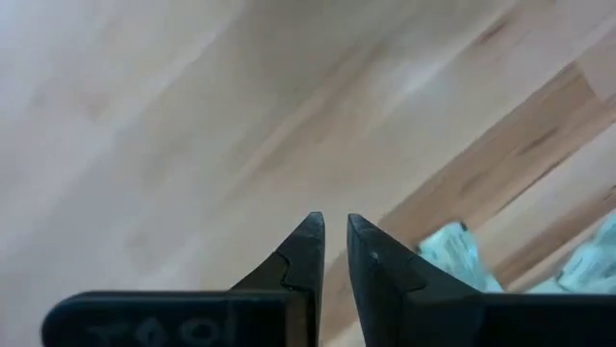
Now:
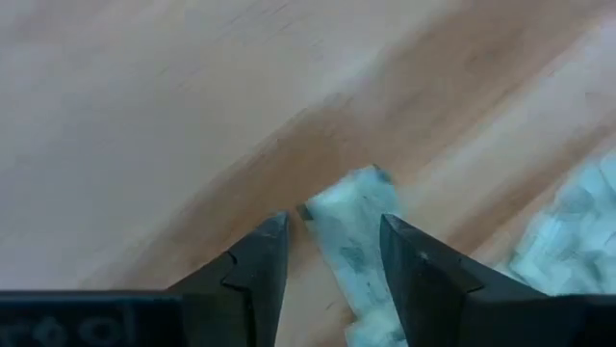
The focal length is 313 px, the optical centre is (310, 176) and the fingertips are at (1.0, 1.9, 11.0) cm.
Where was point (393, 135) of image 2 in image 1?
[469, 202]
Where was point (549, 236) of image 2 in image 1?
[591, 261]
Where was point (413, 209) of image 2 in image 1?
[482, 246]
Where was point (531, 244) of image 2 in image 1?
[577, 266]
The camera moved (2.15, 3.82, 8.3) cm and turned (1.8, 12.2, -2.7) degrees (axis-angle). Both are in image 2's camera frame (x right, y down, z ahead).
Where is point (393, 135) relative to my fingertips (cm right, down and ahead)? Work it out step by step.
In image 1: (469, 202)
Lens distortion: small
Without the rotation = (469, 202) rotated by (-1.8, -12.2, 2.7) degrees = (391, 215)
Disparity in y = 215 - 135 = 80 px
Pixels from centre = 215 - 176 = 39 px
Depth = (focal length · move down - pixels from centre · move ahead) / disparity = (313 · 3.82 - 39 · 8.3) / 80 = (1195.66 - 323.7) / 80 = 871.96 / 80 = 10.9 cm
Right of the camera = (x - centre x) · depth / focal length = (393 - 310) · 10.9 / 313 = 2.9 cm
Down from the camera = (y - centre y) · depth / focal length = (135 - 176) · 10.9 / 313 = -1.4 cm
Offset = (right, down, depth) - fingertips = (2.9, -1.4, 10.9) - (1.0, 1.9, 11.0) = (1.9, -3.3, -0.1) cm
Is that point where the fingertips would close? no
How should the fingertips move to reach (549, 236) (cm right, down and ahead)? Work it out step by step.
In image 1: (591, 261)
Lens distortion: small
Without the rotation = (591, 261) rotated by (-1.8, -12.2, 2.7) degrees = (487, 269)
Disparity in x = 487 - 549 = -62 px
Pixels from centre = 487 - 310 = 177 px
Depth = (focal length · move right - pixels from centre · move ahead) / disparity = (313 · 2.15 - 177 · 8.3) / (-62) = (672.95 - 1469.1) / (-62) = -796.15 / (-62) = 12.8 cm
Right of the camera ≈ 9.9 cm
Down from the camera ≈ 2.5 cm
Offset = (right, down, depth) - fingertips = (9.9, 2.5, 12.8) - (1.0, 1.9, 11.0) = (8.9, 0.6, 1.8) cm
Is that point where the fingertips would close? no
